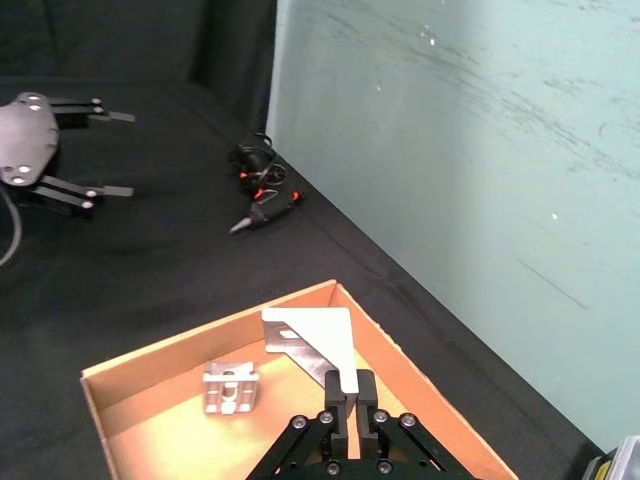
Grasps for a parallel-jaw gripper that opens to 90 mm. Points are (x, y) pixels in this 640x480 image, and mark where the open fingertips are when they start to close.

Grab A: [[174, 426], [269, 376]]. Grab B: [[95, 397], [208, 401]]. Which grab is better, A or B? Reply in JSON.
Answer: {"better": "A", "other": "finger_hits_object"}

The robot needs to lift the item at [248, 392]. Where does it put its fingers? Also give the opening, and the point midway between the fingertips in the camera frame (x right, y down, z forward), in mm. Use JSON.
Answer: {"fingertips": [[174, 395], [278, 409]], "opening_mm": 71, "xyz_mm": [-63, 111, 268]}

